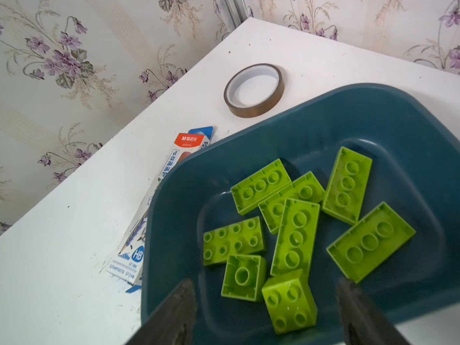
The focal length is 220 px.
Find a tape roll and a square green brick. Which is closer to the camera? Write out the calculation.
Tape roll: pixel (254, 89), depth ≈ 34.6 cm
Square green brick: pixel (288, 300), depth ≈ 16.1 cm
Compare the depths: 16.1 < 34.6
Closer: square green brick
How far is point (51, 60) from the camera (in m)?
0.356
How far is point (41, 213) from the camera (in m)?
0.361
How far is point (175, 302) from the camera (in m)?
0.076
